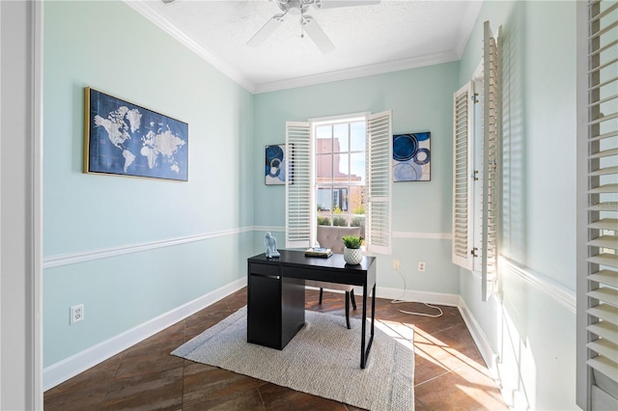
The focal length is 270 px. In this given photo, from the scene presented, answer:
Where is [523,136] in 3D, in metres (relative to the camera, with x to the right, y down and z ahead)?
(1.25, -0.40, 1.57)

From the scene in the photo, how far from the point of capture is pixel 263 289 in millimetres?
2301

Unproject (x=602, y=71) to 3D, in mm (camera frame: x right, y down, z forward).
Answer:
(1018, -464, 939)

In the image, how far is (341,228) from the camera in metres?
3.16

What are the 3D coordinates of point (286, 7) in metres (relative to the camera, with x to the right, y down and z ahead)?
(-0.19, -1.64, 2.23)

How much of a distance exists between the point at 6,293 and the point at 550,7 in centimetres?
216

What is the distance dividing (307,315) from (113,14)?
10.8 feet

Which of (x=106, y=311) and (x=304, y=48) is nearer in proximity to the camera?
(x=106, y=311)

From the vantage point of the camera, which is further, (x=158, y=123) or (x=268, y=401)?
(x=158, y=123)

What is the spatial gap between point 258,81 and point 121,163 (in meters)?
2.53

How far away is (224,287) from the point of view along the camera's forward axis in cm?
357

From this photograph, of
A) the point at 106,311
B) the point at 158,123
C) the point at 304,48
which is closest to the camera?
the point at 106,311

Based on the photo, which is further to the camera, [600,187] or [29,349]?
[600,187]

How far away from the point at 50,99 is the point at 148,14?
1280 millimetres

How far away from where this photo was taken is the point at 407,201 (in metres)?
3.46

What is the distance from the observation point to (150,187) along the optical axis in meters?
2.56

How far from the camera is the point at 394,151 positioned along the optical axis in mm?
3477

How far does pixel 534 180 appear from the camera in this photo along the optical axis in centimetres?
144

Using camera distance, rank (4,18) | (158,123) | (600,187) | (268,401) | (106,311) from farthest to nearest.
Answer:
(158,123) → (106,311) → (268,401) → (600,187) → (4,18)

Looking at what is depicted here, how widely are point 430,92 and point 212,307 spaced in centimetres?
372

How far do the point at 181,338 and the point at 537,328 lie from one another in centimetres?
267

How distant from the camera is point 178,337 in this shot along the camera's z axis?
8.26 feet

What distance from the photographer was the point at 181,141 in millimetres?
2883
